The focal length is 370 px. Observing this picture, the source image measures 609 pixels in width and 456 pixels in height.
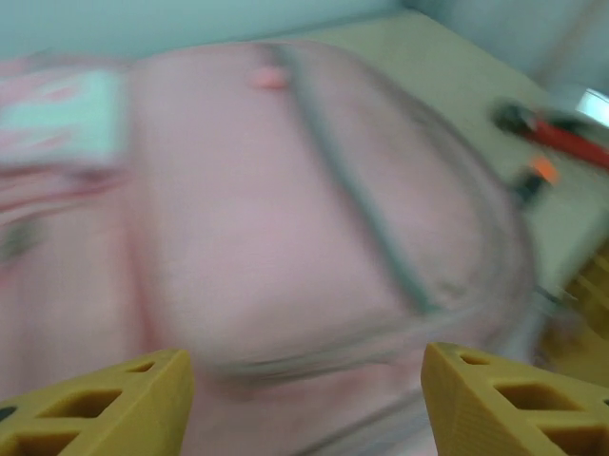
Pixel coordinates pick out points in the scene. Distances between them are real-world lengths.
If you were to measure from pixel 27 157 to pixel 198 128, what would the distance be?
3.38 inches

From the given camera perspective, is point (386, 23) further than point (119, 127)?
Yes

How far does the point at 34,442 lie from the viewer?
60 millimetres

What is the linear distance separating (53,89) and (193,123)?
0.284ft

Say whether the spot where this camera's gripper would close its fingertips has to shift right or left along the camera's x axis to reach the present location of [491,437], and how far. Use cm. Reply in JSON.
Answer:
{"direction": "right", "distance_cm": 3.1}

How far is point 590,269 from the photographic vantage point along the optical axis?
0.164 metres

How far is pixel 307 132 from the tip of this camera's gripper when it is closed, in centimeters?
16.2

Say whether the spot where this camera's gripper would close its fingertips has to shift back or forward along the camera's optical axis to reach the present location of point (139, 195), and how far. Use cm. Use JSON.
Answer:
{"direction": "forward", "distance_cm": 8.6}

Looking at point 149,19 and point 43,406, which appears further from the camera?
point 149,19

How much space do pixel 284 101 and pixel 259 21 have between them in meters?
0.372

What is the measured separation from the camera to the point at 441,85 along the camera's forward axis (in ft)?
1.705

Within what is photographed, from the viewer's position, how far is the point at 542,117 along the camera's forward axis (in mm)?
474

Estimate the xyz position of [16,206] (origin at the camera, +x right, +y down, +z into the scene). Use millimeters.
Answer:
(-131, -9, 169)

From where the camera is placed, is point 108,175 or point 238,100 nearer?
point 108,175

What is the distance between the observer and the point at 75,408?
0.072m

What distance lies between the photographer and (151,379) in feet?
0.243

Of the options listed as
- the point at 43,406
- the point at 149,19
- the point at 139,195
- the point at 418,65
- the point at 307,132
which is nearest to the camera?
the point at 43,406

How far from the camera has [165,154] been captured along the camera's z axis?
19.6cm

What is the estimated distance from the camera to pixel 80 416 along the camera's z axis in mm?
73

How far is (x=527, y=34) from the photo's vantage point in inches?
24.20

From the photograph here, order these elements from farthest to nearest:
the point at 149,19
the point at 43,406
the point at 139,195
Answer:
the point at 149,19 > the point at 139,195 > the point at 43,406

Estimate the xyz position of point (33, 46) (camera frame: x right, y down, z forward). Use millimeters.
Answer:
(-276, -186, 379)

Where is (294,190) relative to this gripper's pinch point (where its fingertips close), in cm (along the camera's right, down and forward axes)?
(-0.4, -5.3, 10.3)

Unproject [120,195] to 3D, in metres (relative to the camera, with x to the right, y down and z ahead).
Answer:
(-0.089, -0.015, 0.182)

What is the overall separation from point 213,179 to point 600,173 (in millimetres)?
506

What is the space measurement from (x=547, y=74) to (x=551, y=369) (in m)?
0.636

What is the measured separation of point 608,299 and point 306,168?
0.491 feet
